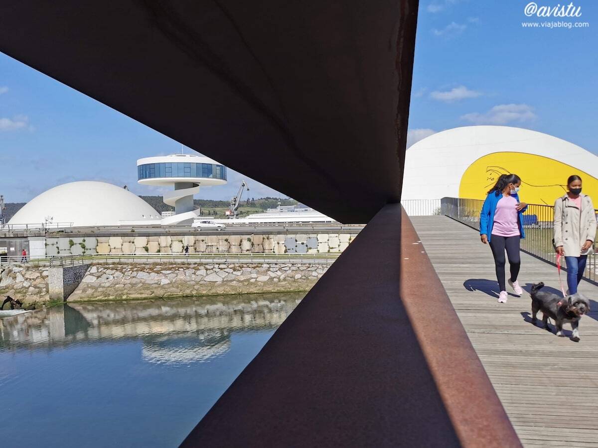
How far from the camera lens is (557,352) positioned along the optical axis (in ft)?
10.7

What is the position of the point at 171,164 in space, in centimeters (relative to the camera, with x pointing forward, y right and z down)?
(6147, -1777, -831)

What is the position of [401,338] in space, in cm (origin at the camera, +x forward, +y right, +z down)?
(117, 27, 31)

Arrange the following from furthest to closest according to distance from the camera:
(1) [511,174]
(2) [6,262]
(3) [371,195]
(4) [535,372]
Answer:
(2) [6,262], (3) [371,195], (1) [511,174], (4) [535,372]

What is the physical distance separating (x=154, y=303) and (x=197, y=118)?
91.2ft

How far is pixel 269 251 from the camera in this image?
3491 centimetres

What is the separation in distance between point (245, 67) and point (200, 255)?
32454 mm

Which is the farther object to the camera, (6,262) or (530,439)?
(6,262)

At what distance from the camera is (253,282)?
29859mm

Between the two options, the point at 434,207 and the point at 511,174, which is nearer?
the point at 511,174

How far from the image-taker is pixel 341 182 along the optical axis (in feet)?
22.4

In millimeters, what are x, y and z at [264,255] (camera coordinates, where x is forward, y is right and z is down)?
(32781, -2541, 2356)

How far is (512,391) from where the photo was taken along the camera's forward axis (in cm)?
264

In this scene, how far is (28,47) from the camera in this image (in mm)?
1948

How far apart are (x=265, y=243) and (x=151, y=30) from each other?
3342cm

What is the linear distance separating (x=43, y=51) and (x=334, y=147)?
2.82m

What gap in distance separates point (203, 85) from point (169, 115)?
688mm

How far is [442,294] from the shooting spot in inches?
64.3

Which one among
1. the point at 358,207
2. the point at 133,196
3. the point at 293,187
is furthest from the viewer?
the point at 133,196

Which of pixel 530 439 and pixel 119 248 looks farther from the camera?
pixel 119 248

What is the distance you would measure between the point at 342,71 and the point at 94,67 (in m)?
1.28

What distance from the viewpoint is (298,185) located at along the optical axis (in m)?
6.96

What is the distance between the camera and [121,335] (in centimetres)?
2316
